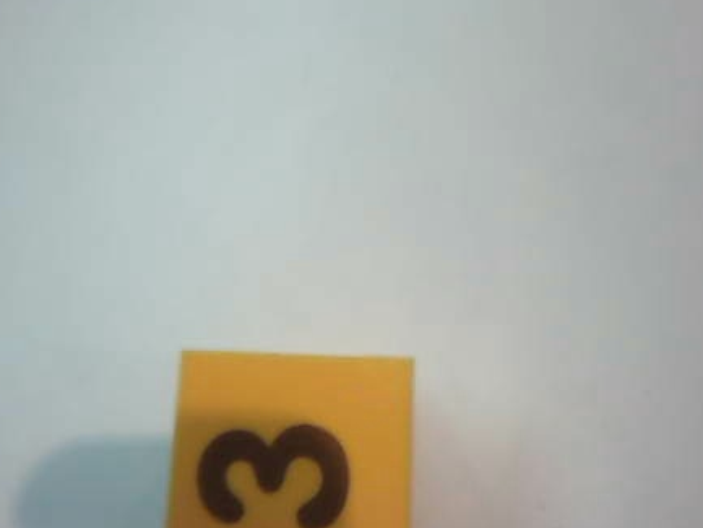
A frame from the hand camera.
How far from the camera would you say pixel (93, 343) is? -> 0.255 meters
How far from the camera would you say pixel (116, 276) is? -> 0.262 meters
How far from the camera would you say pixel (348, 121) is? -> 0.279 meters
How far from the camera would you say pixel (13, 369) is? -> 0.253 meters
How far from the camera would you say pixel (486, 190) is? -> 0.272 meters
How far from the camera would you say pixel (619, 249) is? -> 0.267 meters
